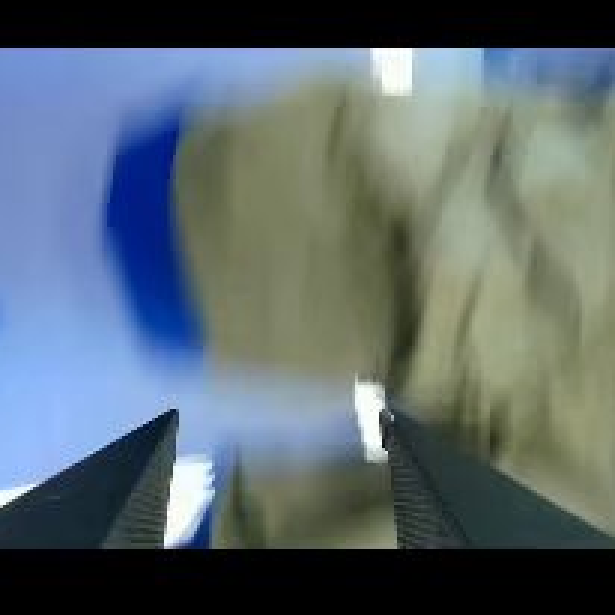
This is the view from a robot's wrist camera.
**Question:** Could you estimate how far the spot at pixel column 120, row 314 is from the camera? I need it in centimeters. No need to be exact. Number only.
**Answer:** 29

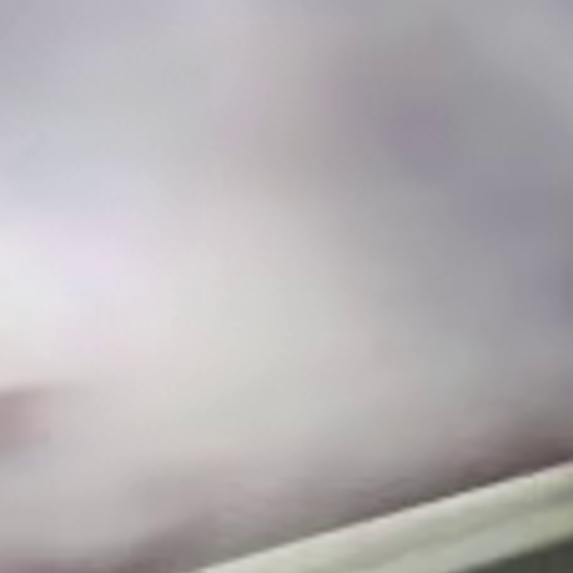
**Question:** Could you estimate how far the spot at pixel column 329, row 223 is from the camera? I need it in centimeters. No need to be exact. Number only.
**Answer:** 38

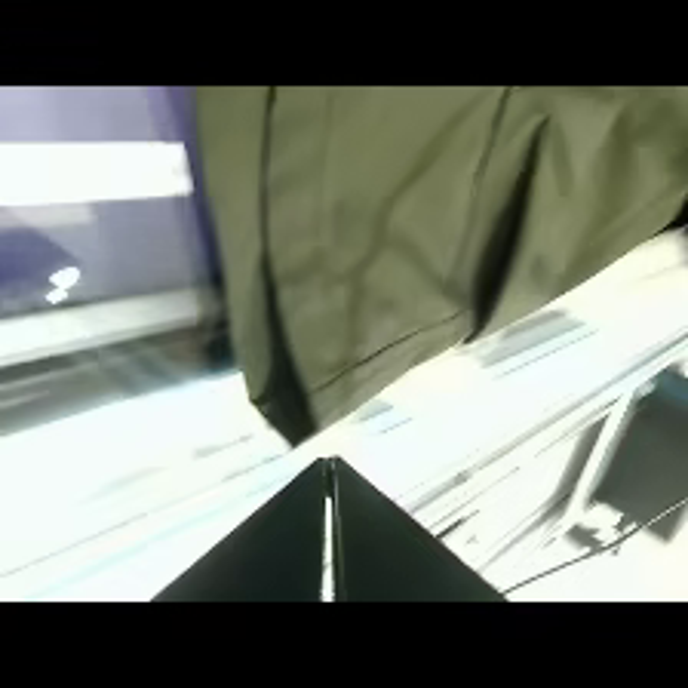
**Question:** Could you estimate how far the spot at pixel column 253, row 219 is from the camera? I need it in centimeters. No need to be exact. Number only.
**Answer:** 20

